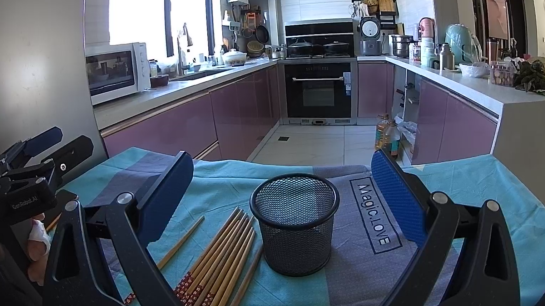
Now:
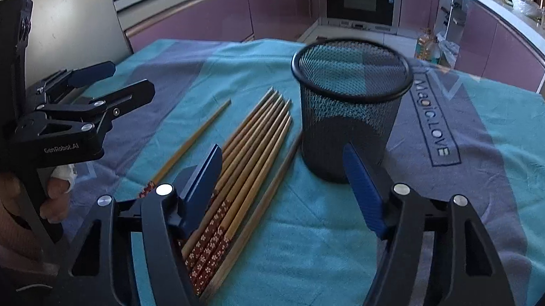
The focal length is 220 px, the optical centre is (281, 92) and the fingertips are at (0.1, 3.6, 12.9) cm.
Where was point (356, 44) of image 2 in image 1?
[299, 179]
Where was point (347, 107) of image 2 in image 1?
[292, 232]
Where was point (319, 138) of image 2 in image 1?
[276, 248]
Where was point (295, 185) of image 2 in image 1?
[262, 280]
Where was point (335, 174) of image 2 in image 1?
[293, 271]
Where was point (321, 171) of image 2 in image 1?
[281, 269]
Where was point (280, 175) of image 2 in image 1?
[249, 275]
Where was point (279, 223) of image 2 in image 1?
out of view
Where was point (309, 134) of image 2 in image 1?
[268, 246]
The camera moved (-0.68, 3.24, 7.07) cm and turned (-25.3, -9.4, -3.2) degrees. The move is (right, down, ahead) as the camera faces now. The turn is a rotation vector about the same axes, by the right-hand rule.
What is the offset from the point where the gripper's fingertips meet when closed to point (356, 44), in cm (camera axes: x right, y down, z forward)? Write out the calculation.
Same point in image 1: (299, 179)
Lens distortion: too large to triangulate
Depth by eye ≈ 16.8 cm
Right of the camera ≈ 6.1 cm
Down from the camera ≈ -3.9 cm
From the fingertips = (right, down, depth) - fingertips = (6.1, -3.9, 16.8) - (0.1, 3.6, 12.9) = (6.0, -7.5, 3.9) cm
Between the fingers? no
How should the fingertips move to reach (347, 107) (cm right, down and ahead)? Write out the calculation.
Same point in image 1: (292, 232)
Lens distortion: too large to triangulate
Depth by eye ≈ 12.8 cm
Right of the camera ≈ 4.0 cm
Down from the camera ≈ 0.9 cm
From the fingertips = (right, down, depth) - fingertips = (4.0, 0.9, 12.8) - (0.1, 3.6, 12.9) = (3.9, -2.7, -0.1) cm
Between the fingers? no
